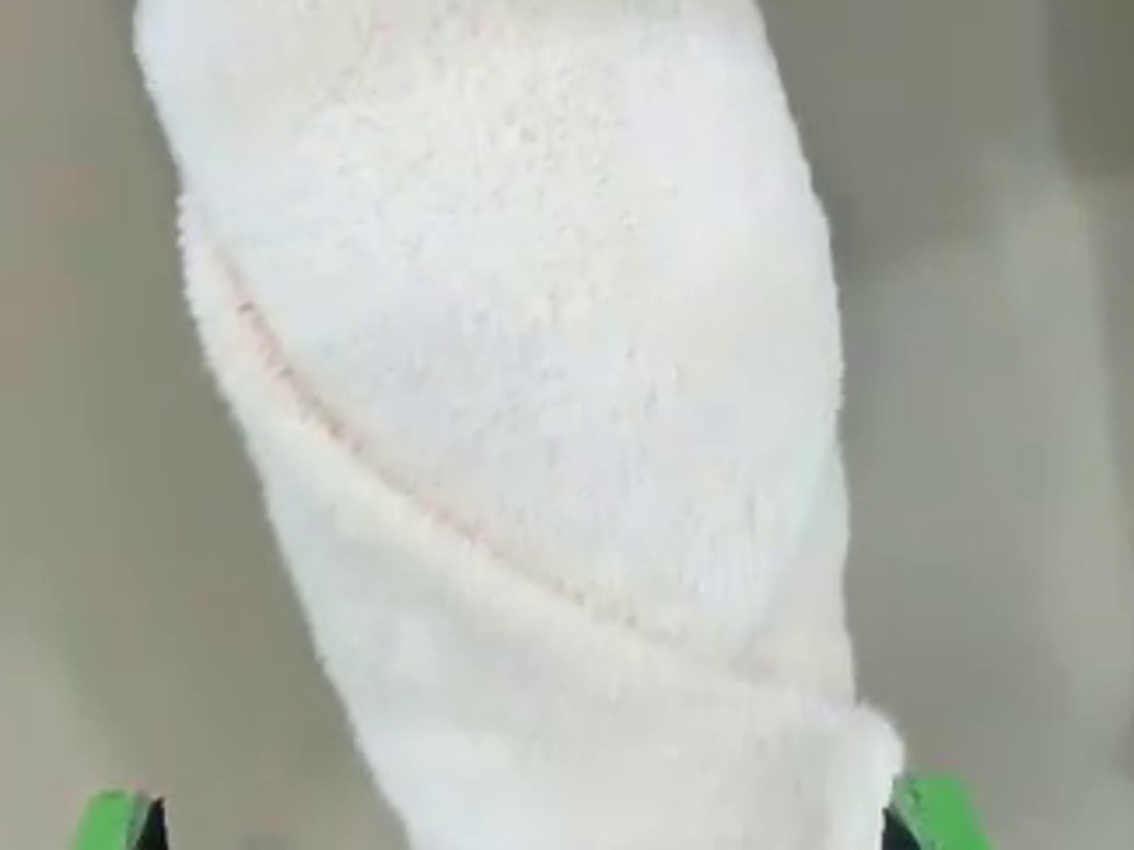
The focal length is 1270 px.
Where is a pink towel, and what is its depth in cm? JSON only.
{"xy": [512, 484], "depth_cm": 13.9}
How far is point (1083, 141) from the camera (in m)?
0.216
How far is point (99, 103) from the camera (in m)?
0.183
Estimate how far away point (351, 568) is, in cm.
14.5
